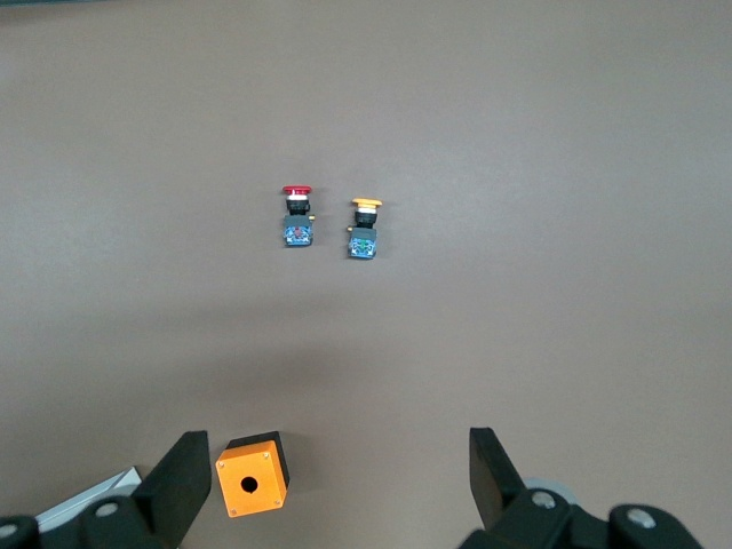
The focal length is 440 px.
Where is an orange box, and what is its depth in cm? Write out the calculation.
Location: (249, 468)
Opposite edges: (245, 437), (261, 511)
Span in pixels = sqrt((261 - 245)**2 + (511 - 437)**2) = 76 px
Real span ~ 9.7 cm
Distance from the camera = focal length * real span / span in pixels = 440 * 9.7 / 76 = 56.2 cm
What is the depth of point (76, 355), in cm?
61.2
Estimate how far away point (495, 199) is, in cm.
60.3
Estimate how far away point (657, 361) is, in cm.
62.4
